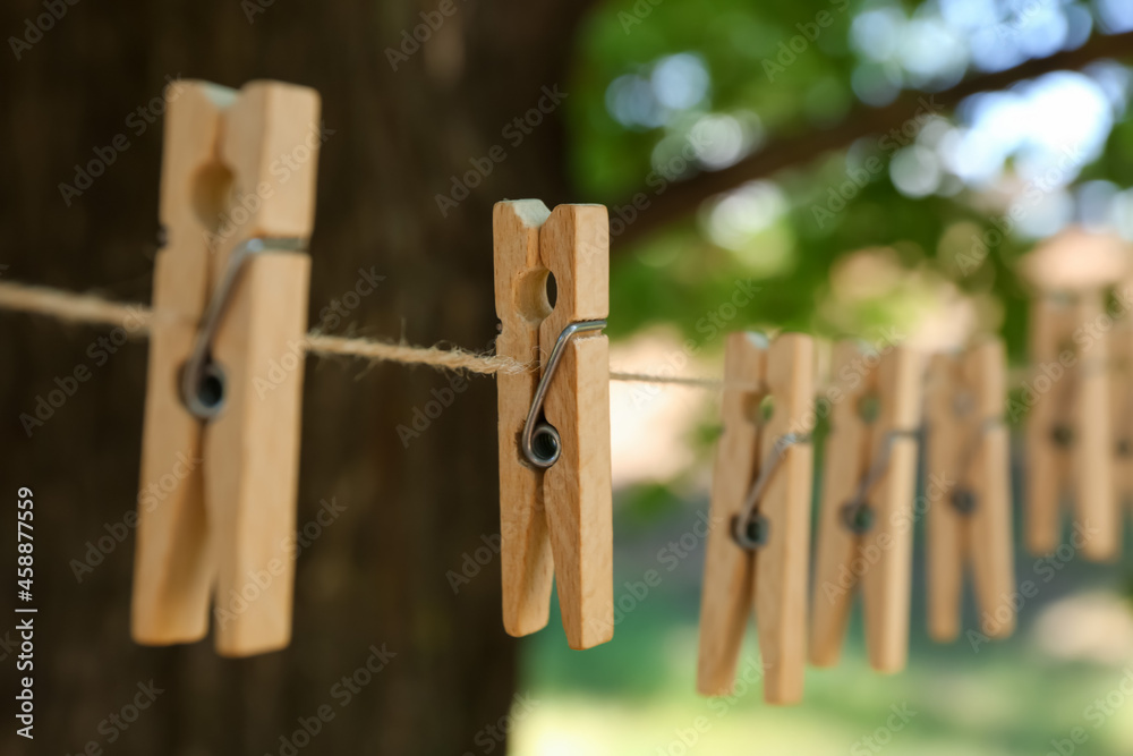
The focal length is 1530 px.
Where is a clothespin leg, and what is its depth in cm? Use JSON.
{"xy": [167, 417], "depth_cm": 19.5}
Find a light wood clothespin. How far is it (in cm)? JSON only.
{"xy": [227, 367], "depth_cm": 19.0}
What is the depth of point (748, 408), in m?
0.259
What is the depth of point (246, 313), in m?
0.188
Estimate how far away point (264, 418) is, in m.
0.188
